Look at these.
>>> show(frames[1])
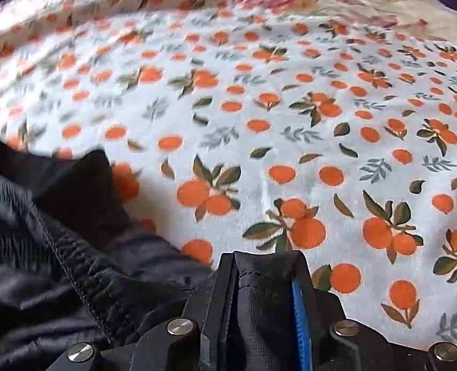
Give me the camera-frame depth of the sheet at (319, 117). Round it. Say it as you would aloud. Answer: twenty-nine centimetres
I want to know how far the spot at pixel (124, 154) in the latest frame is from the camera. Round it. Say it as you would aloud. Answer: twenty-five centimetres
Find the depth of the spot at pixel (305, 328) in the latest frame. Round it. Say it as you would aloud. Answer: eight centimetres
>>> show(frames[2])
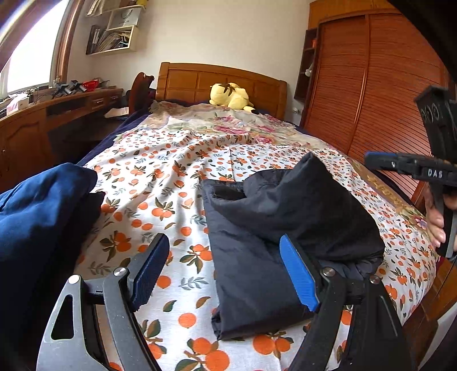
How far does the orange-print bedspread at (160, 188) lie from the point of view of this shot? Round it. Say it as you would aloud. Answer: thirty-seven centimetres
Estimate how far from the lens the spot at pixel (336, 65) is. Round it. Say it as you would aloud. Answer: one hundred two centimetres
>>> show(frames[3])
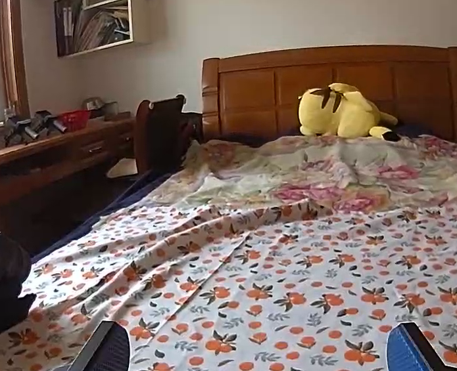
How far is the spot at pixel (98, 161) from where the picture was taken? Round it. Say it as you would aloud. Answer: one hundred ninety-seven centimetres
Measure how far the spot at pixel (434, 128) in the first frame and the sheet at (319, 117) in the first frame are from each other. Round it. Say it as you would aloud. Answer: twelve centimetres
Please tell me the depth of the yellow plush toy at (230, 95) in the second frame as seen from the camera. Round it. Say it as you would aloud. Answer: one hundred forty-eight centimetres
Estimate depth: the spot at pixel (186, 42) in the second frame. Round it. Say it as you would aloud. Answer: one hundred thirty-four centimetres
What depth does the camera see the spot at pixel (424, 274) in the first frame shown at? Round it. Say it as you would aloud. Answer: seventeen centimetres
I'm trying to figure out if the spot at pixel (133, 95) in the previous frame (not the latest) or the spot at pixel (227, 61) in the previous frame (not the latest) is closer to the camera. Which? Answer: the spot at pixel (133, 95) in the previous frame (not the latest)
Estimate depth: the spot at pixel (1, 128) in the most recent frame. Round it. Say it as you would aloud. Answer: one hundred seventy-six centimetres
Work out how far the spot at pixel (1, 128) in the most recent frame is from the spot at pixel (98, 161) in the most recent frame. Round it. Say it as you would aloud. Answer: fifty-four centimetres
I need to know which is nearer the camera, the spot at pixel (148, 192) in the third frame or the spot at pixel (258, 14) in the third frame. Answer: the spot at pixel (148, 192) in the third frame
